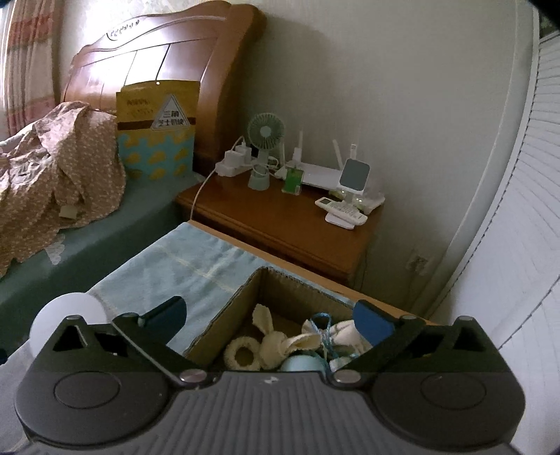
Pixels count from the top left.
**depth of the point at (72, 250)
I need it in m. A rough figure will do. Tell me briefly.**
Approximately 0.47 m.

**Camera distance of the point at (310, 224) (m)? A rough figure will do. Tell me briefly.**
Somewhere near 0.60 m.

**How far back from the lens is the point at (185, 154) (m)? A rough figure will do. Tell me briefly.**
0.76 m, roughly.

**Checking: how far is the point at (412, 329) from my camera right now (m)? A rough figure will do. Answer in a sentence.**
The point at (412, 329) sits about 0.08 m away.

